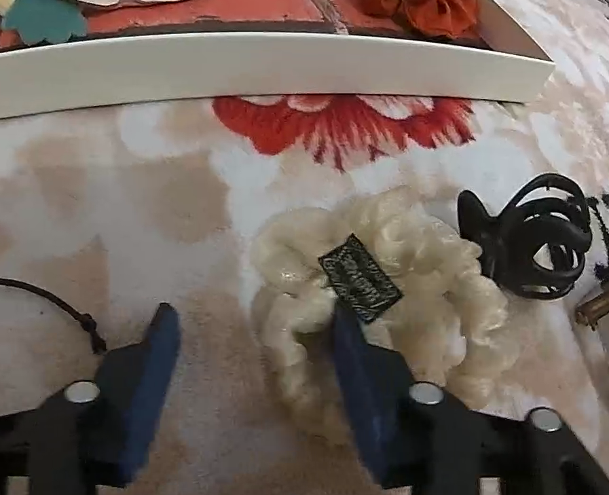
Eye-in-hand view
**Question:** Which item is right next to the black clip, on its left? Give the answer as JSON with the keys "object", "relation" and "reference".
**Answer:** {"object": "cream scrunchie", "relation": "next to", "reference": "black clip"}

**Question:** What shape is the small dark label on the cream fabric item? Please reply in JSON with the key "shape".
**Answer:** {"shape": "rectangle"}

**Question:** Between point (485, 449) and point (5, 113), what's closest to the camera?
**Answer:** point (485, 449)

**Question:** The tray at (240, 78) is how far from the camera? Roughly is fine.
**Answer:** 168 millimetres

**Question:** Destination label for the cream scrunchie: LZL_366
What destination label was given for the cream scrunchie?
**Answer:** The destination label for the cream scrunchie is LZL_366.

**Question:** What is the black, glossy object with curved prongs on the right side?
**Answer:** A hair claw clip

